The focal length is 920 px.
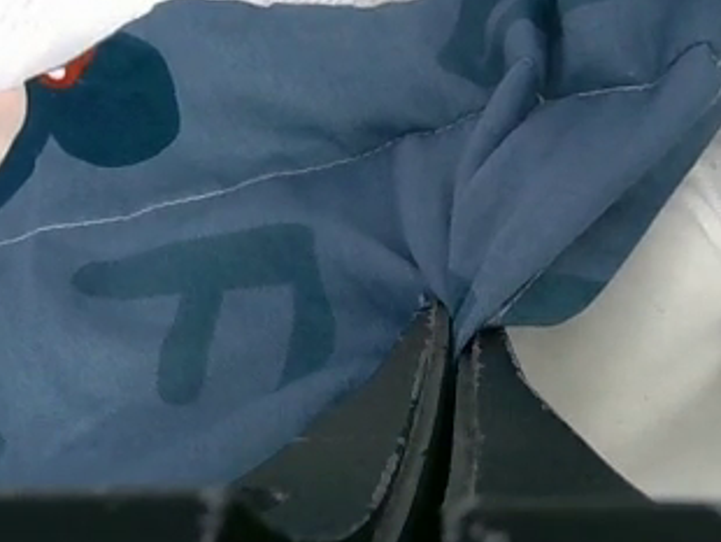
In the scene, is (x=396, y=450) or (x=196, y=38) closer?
(x=396, y=450)

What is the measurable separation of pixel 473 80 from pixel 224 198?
0.073 meters

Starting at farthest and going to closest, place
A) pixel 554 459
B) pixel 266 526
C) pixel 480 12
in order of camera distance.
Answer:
pixel 480 12 > pixel 554 459 > pixel 266 526

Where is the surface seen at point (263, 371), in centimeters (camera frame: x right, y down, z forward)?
(-2.3, 2.4, 23.6)

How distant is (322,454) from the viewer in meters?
0.088

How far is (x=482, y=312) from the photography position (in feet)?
0.466

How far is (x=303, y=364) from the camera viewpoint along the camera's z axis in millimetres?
233

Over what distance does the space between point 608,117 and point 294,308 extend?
0.093 m

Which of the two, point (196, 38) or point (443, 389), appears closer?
point (443, 389)

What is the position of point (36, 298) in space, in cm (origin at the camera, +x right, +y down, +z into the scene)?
(-8.4, 0.7, 25.5)

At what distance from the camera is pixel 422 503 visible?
7.6 centimetres

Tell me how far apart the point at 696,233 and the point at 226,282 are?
12.2 centimetres

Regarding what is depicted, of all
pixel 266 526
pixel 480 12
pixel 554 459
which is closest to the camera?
pixel 266 526

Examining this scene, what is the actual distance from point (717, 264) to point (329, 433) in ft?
0.537

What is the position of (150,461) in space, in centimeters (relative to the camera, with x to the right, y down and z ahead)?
(-5.1, 4.6, 23.8)

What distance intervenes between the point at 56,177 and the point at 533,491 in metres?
0.216

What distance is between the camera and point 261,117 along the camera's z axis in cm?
24.5

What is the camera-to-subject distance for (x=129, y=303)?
24.9 cm

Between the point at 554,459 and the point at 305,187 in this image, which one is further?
the point at 305,187

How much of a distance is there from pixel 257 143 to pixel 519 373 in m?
0.151

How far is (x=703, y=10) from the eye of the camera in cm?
20.3

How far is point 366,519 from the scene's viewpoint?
0.227 feet

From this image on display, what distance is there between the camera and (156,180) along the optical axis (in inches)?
10.03
